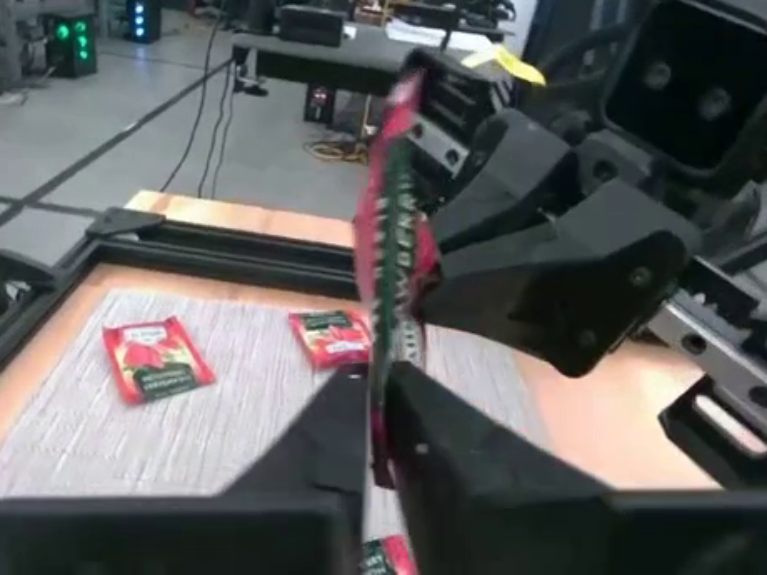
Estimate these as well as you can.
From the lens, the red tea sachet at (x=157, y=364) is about 0.393 meters away.
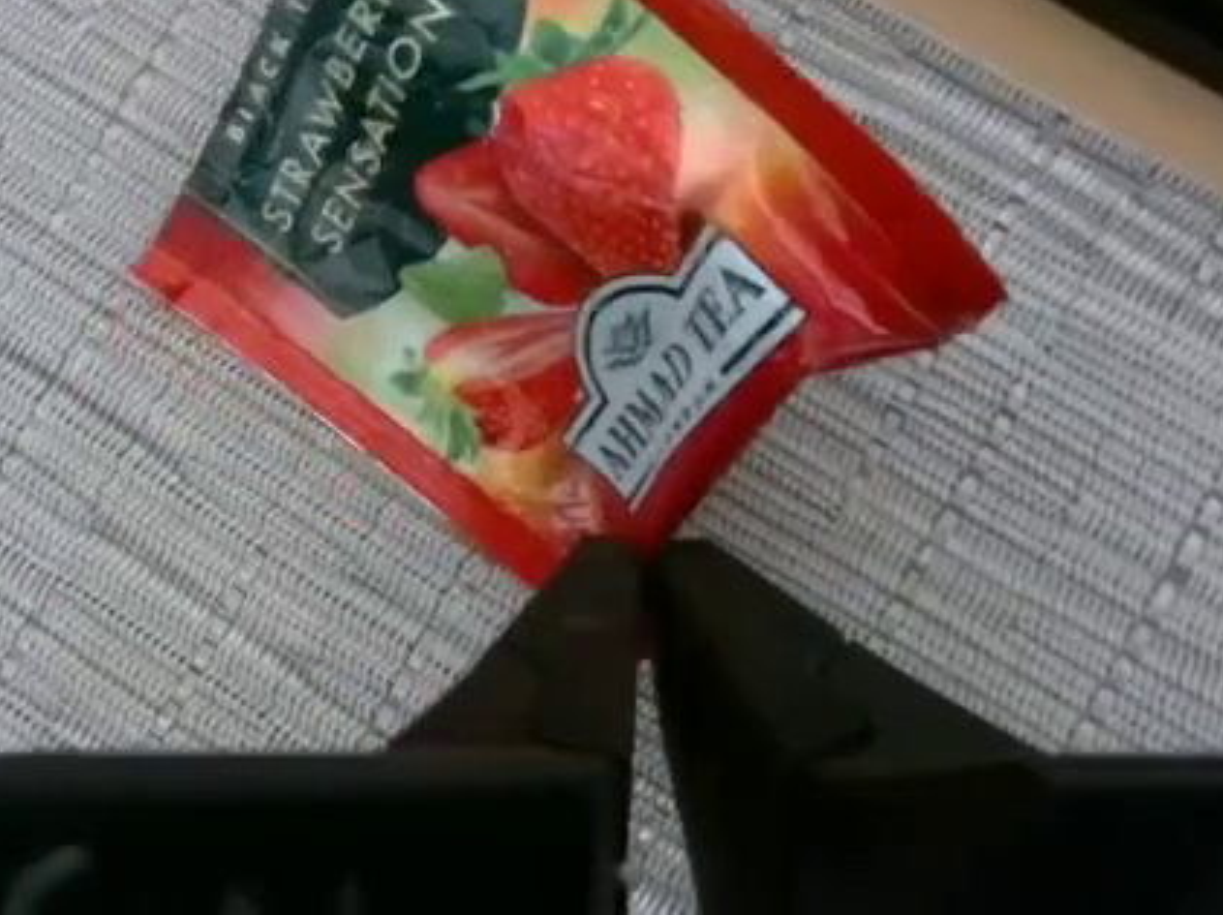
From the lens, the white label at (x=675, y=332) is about 0.094 meters away.
